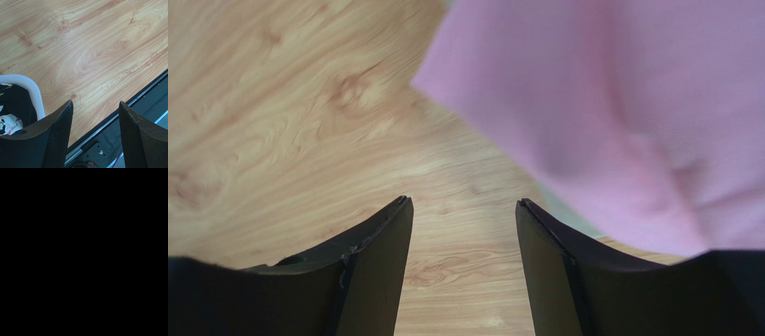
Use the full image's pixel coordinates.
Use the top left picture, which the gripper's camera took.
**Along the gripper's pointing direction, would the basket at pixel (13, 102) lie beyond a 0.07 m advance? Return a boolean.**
False

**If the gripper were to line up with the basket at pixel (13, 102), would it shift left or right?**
left

